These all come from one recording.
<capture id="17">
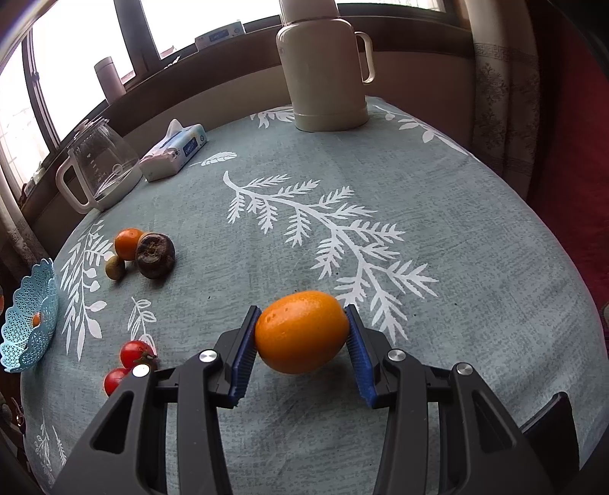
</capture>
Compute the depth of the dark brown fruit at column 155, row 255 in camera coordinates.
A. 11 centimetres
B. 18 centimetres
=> B.
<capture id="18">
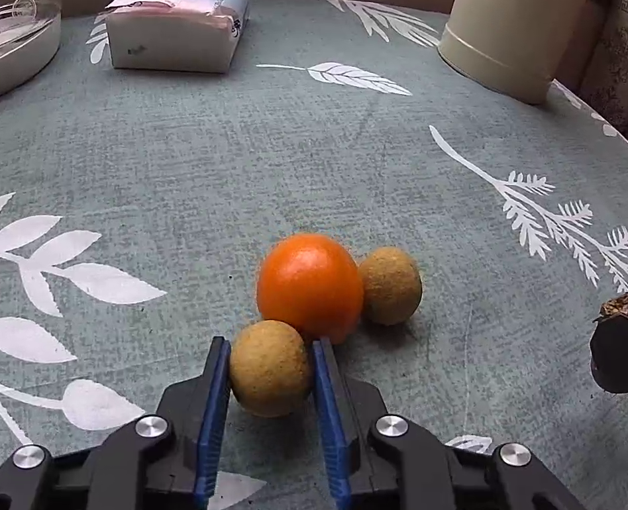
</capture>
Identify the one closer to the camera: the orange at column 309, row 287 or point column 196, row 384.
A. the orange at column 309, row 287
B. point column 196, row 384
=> B.
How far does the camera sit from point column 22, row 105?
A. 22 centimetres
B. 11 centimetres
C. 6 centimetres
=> A.
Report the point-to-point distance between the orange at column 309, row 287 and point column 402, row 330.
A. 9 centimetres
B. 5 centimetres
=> B.
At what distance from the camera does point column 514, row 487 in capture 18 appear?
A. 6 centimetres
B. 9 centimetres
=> A.
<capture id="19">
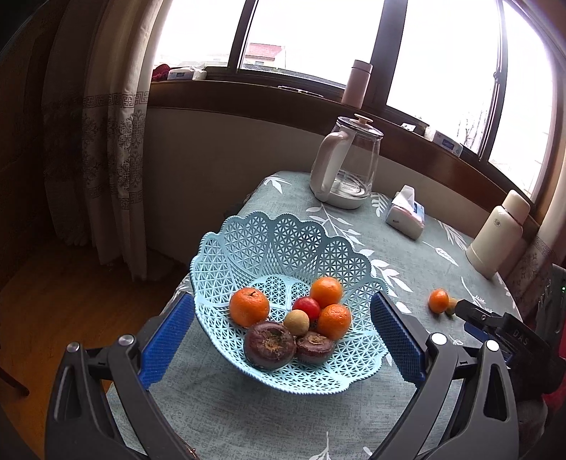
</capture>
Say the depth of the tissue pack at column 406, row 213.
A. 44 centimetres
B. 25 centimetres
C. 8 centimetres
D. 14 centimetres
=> A.
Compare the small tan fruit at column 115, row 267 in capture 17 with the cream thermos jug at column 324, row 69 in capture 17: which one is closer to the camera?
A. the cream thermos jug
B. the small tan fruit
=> B.
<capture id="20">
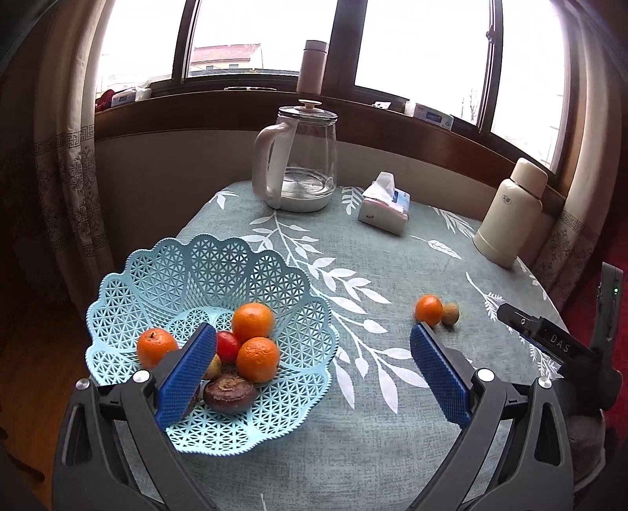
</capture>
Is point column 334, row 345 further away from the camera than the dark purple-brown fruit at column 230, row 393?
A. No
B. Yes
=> B.
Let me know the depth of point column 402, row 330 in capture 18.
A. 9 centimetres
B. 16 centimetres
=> B.
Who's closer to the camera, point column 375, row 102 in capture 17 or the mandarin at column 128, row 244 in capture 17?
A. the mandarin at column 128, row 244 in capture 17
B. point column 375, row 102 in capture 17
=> A.
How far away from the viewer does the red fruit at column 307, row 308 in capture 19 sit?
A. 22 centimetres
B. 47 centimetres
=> A.
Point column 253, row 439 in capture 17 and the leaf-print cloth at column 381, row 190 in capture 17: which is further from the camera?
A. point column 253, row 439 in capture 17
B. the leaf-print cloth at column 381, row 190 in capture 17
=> B.
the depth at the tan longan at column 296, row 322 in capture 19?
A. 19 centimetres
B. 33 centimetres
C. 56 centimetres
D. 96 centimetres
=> A.
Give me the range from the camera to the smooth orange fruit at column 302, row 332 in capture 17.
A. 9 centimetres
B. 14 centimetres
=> A.
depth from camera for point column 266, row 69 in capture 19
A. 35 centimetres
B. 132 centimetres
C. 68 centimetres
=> C.
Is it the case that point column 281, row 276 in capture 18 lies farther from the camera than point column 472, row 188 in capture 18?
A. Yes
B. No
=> B.
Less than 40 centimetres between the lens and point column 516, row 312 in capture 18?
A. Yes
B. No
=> A.
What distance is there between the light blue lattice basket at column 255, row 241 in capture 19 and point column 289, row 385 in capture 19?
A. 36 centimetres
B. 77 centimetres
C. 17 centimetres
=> C.
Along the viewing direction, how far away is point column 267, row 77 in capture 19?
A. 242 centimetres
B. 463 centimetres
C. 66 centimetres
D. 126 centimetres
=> C.
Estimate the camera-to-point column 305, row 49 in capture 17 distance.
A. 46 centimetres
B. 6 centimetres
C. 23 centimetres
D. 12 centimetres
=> C.
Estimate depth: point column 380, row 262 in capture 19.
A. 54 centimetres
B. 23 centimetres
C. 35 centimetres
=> C.
